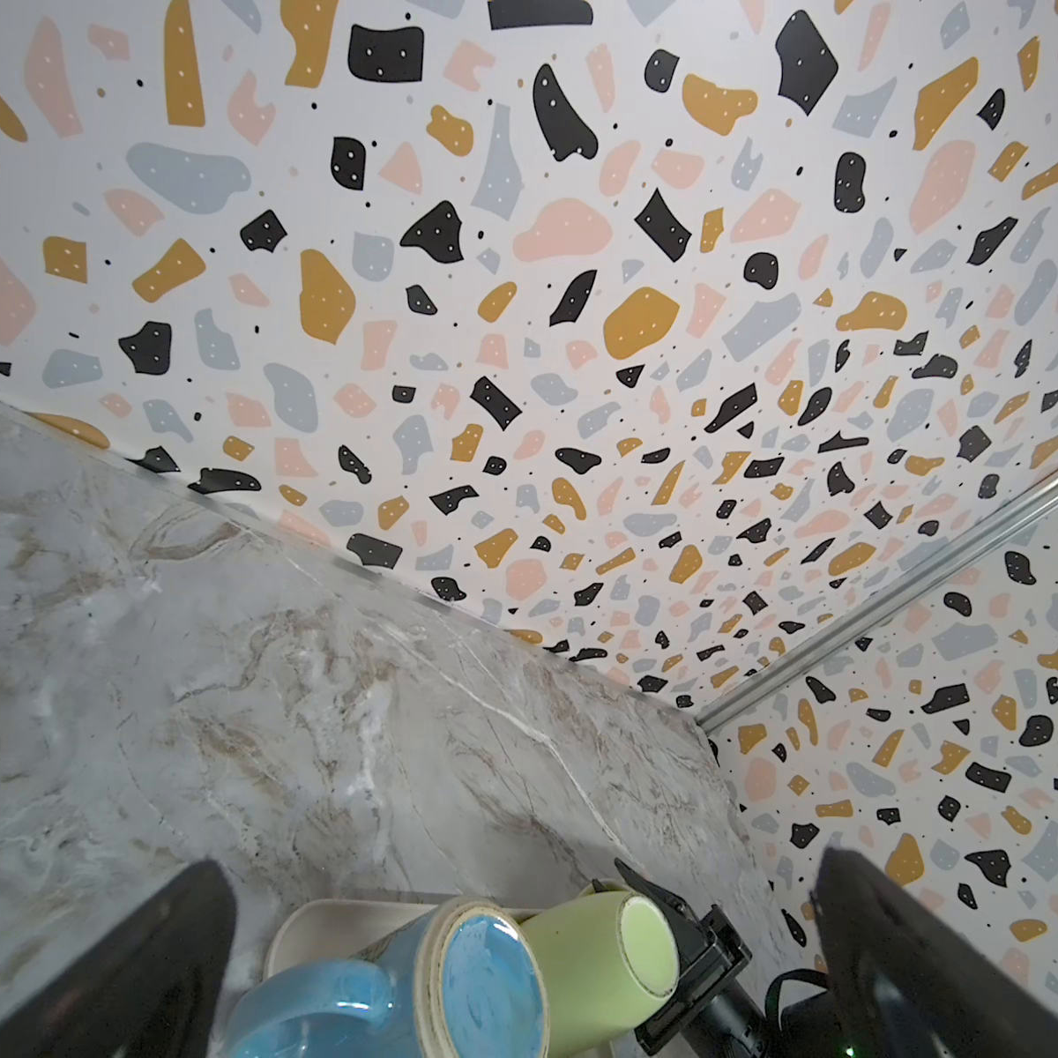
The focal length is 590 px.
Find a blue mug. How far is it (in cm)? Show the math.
Pixel: (440, 994)
Edges: (271, 977), (540, 977)
Size in pixels = 540 - 271 = 269 px
Real size: about 12.7 cm
Depth = focal length * real size / size in pixels = 590 * 12.7 / 269 = 27.9 cm
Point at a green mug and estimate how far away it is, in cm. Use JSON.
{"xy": [604, 949], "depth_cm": 35.6}
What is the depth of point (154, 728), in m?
0.354
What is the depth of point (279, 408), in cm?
48.1
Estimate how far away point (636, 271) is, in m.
0.476
